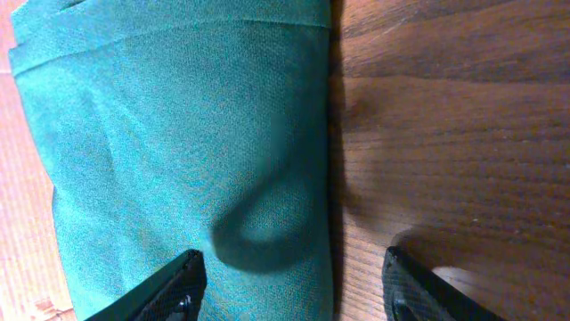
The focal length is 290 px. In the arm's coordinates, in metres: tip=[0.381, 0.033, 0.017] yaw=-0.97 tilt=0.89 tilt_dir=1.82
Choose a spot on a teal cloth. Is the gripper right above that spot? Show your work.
Teal cloth: pixel (173, 87)
Where the gripper would land: (293, 259)
Error right in the image ≈ -0.027 m
Error up in the image ≈ 0.056 m
Image right, in the arm's axes = (cos(yaw), sin(yaw)) = (cos(-0.97), sin(-0.97)) = (0.565, -0.825)
Image up, in the arm's axes = (-sin(yaw), cos(yaw)) = (0.825, 0.565)
Move = error right * image right + error up * image up = -0.027 * (0.565, -0.825) + 0.056 * (0.825, 0.565) = (0.031, 0.054) m
New position = tip + move = (0.381, 0.033) + (0.031, 0.054) = (0.412, 0.087) m
Length of the move = sqrt(0.031^2 + 0.054^2) = 0.062 m
Lined up (within 0.02 m)? 0.062 >= 0.02, so no
